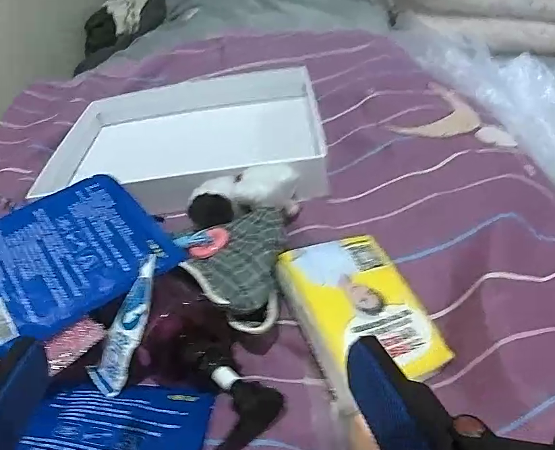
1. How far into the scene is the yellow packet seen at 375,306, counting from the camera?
~218 millimeters.
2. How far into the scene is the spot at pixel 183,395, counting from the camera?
~189 millimeters.
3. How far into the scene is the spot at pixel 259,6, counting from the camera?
~788 millimeters.
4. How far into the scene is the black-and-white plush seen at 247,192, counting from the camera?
~268 millimeters.
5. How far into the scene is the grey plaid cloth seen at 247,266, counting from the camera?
~213 millimeters.
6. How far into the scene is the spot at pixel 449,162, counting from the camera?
~314 millimeters.
